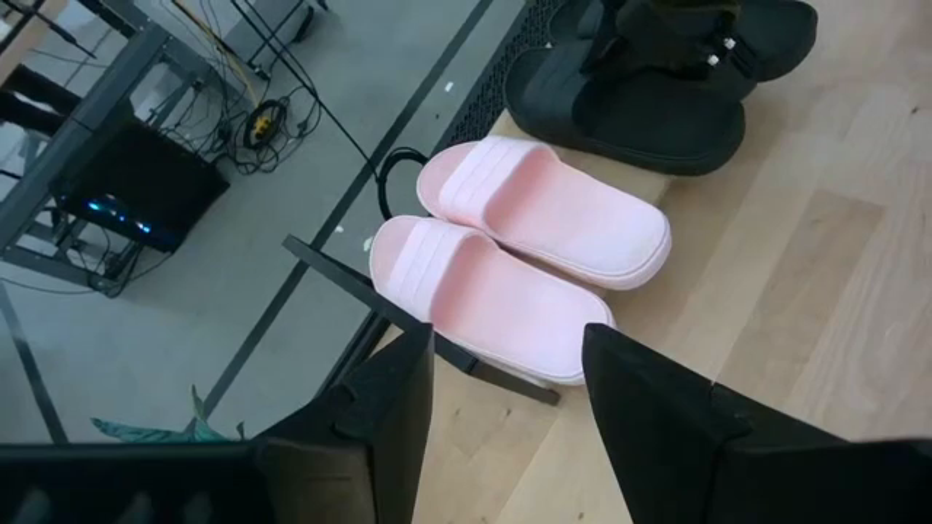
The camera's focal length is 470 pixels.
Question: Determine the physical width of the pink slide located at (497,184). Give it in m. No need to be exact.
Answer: Approximately 0.09 metres.

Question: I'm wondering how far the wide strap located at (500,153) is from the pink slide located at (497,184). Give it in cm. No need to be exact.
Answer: roughly 4 centimetres

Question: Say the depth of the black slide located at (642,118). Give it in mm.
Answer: Estimated at 411 millimetres.

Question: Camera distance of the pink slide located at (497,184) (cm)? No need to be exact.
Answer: Estimated at 40 centimetres.

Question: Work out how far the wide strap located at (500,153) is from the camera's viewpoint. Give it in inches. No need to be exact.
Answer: 17 inches from the camera.

